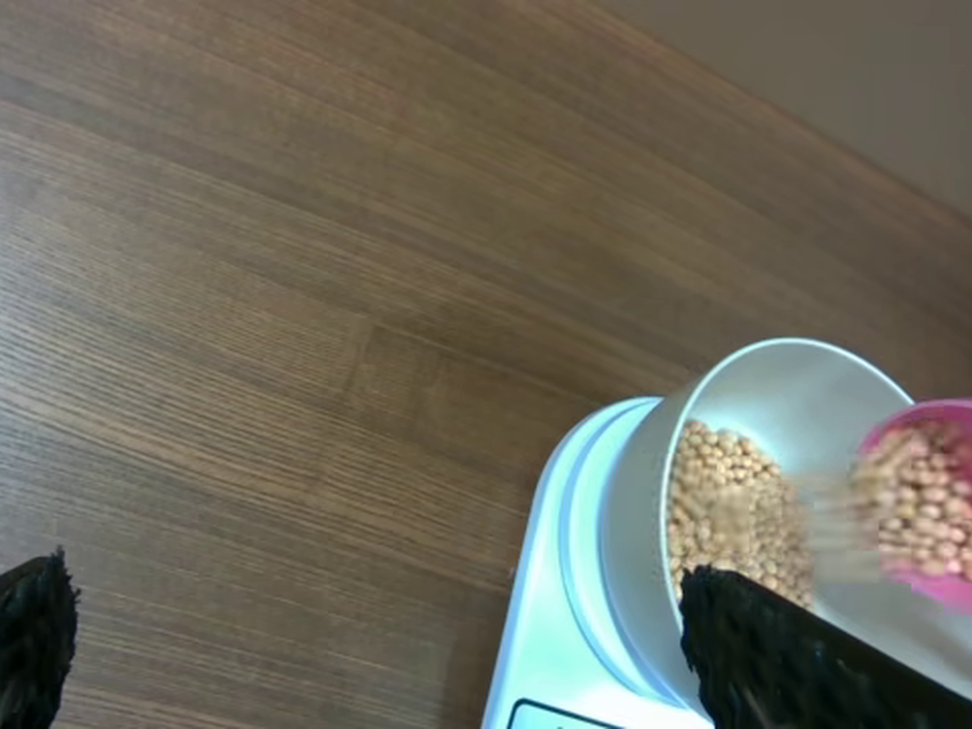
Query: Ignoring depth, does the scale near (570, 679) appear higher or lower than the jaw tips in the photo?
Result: In the photo, the scale near (570, 679) appears lower than the jaw tips.
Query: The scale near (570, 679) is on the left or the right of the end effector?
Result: Right, that's it.
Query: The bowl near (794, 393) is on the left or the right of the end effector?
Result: Right, that's it.
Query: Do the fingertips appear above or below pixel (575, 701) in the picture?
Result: In the picture, the fingertips are above pixel (575, 701).
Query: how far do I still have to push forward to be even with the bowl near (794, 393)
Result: Estimated 19 centimeters.
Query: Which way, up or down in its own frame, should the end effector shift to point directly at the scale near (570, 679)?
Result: You'd move down.
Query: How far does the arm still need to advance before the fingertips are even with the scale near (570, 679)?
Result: 12 centimeters.
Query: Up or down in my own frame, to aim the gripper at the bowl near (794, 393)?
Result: You'd move down.
